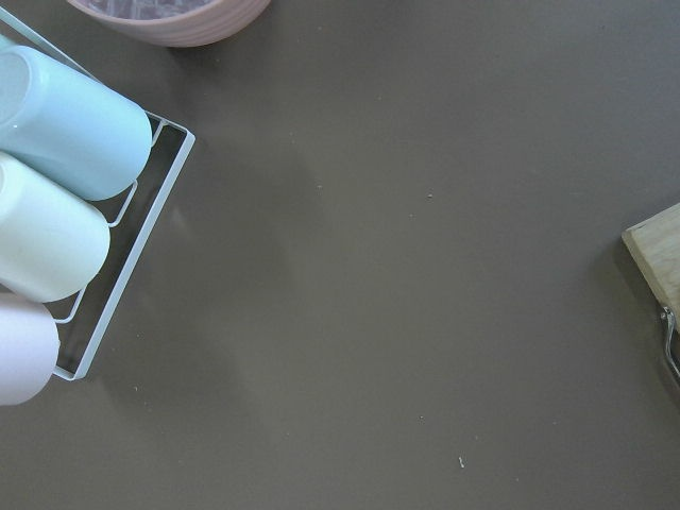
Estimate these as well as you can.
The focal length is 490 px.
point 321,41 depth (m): 0.42
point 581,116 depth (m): 0.39
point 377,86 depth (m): 0.41
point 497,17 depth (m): 0.41
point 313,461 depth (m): 0.38
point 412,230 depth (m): 0.39
